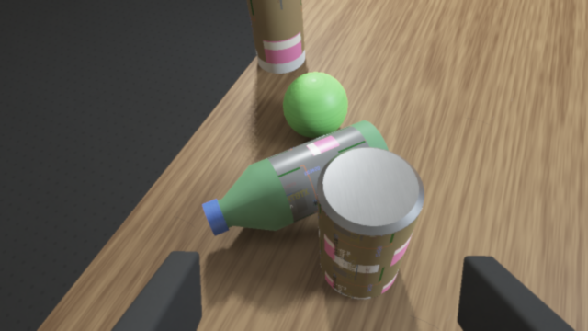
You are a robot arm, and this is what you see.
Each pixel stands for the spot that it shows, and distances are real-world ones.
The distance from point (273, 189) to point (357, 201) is 101 mm.
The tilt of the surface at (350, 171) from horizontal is 0 deg.
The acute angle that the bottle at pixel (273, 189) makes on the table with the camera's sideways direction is 24 deg.
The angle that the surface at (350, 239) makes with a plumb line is 0 deg.
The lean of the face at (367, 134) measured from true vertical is 88 deg.
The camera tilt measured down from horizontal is 53 deg.
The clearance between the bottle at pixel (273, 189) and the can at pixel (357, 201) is 15 mm.
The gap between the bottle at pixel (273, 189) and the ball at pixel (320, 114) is 15 mm.
